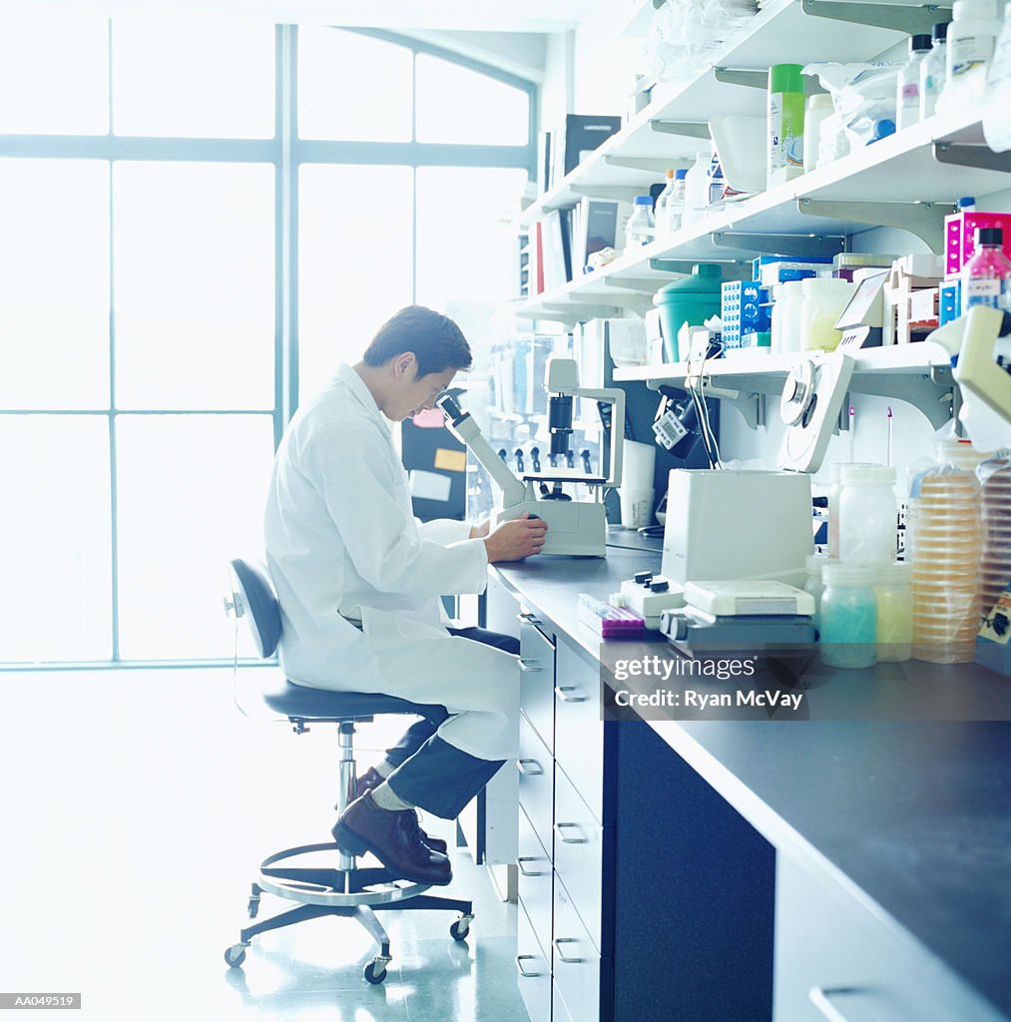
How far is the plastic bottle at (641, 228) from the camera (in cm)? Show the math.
Opposite edges: (638, 195), (636, 250)
Actual span ≈ 14.2 cm
Apparent span = √((638 - 636)² + (250 - 195)²) = 55 px
Focal length ≈ 1200 px
Depth = focal length · actual span / apparent span = 1200 · 14.2 / 55 = 309.8 cm
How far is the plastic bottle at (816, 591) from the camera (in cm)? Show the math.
Opposite edges: (827, 555), (815, 623)
Actual span ≈ 10.1 cm
Apparent span = √((827 - 815)² + (623 - 555)²) = 69 px
Depth = focal length · actual span / apparent span = 1200 · 10.1 / 69 = 175.7 cm
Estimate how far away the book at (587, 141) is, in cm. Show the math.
Opposite edges: (567, 114), (567, 175)
Actual span ≈ 19.6 cm
Apparent span = 175 - 114 = 61 px
Depth = focal length · actual span / apparent span = 1200 · 19.6 / 61 = 385.6 cm
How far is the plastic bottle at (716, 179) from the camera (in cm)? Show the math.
Opposite edges: (716, 153), (716, 204)
Actual span ≈ 10.5 cm
Apparent span = 204 - 153 = 51 px
Depth = focal length · actual span / apparent span = 1200 · 10.5 / 51 = 247.1 cm
